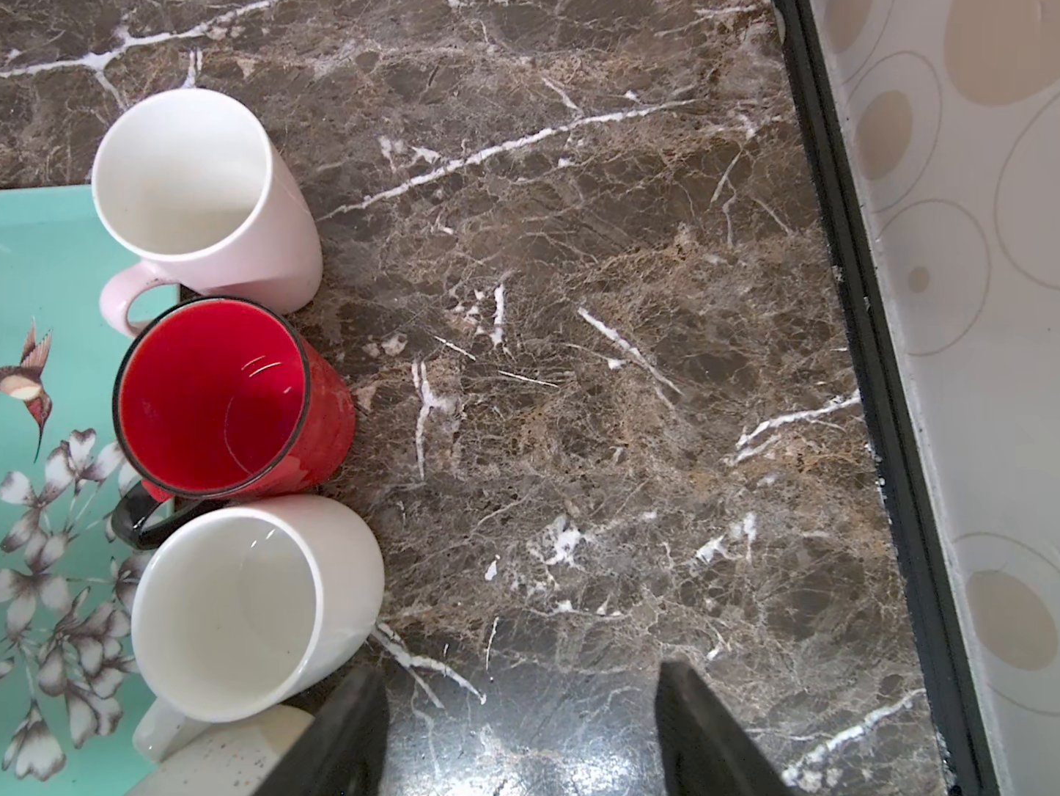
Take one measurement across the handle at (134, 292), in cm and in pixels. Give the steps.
Real size ≈ 3.3 cm
Endpoints: (111, 325), (155, 264)
Size in the image = √((155 − 111)² + (325 − 264)²) = 75 px
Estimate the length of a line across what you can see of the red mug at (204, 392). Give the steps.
Real size ≈ 9.2 cm
Endpoints: (172, 308), (246, 499)
Size in the image = √((246 − 172)² + (499 − 308)²) = 205 px
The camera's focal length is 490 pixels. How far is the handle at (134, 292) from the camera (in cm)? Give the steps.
Distance from the camera = focal length × real size ÷ size in the image = 490 × 3.3 ÷ 75 = 21.6 cm
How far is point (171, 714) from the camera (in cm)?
21.1
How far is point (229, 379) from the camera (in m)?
0.279
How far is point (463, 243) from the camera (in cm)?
33.4
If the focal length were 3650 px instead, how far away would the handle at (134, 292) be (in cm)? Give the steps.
Distance from the camera = focal length × real size ÷ size in the image = 3650 × 3.3 ÷ 75 = 160.6 cm
